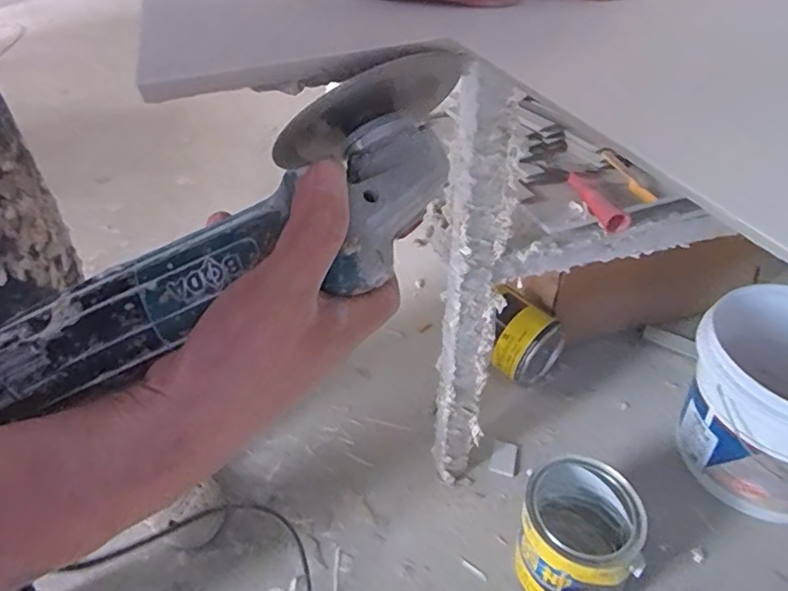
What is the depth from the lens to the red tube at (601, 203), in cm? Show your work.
Edge pixels: (568, 174), (624, 230)
True size parallel to the image plane: about 9.3 cm
Size in pixels = sqrt((624 - 568)^2 + (230 - 174)^2) = 79 px
Focal length: about 550 px
Depth = focal length * true size / size in pixels = 550 * 9.3 / 79 = 64.7 cm
